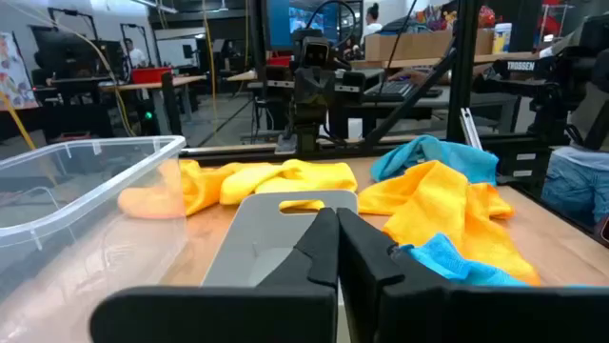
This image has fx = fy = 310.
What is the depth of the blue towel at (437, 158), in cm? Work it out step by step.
Physical size ≈ 21.1 cm
Opposite edges: (381, 158), (498, 160)
Size in the image = √((498 - 381)² + (160 - 158)²) = 117 px
Depth = focal length × physical size / size in the image = 310 × 21.1 / 117 = 55.9 cm
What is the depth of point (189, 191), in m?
0.548
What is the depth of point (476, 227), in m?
0.408
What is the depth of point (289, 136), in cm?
85.6
